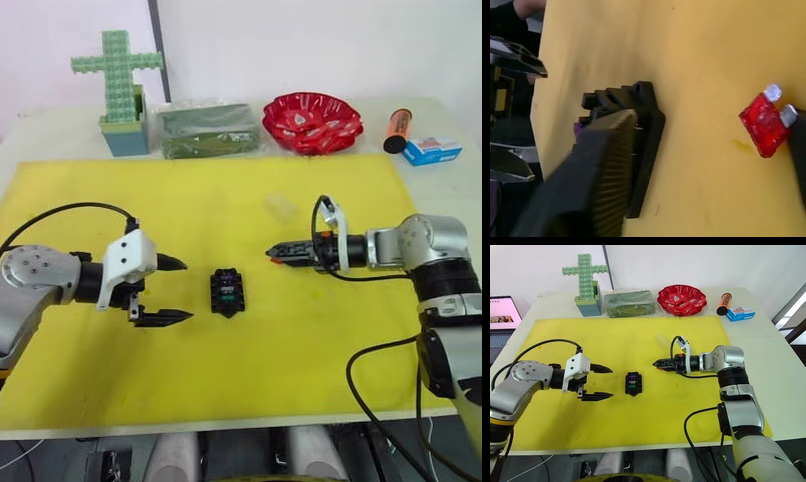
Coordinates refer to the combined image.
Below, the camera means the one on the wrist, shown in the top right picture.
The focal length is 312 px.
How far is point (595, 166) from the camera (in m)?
0.067
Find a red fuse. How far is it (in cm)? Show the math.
Location: (766, 125)
Edge pixels: (751, 102), (786, 137)
Apparent size = √((786 - 751)² + (137 - 102)²) = 49 px
True size ≈ 1.5 cm
Distance from the camera = focal length × true size / apparent size = 312 × 1.5 / 49 = 9.6 cm
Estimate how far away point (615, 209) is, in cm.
7.6
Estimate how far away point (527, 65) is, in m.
0.197
